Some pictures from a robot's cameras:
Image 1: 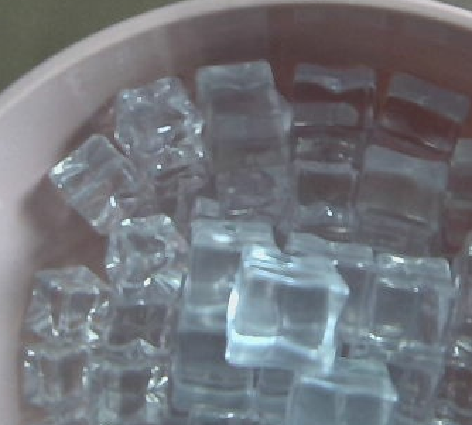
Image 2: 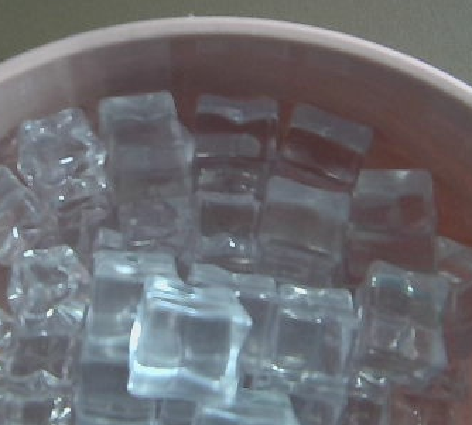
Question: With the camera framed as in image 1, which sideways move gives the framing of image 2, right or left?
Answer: Right

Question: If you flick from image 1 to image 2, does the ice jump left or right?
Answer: Left

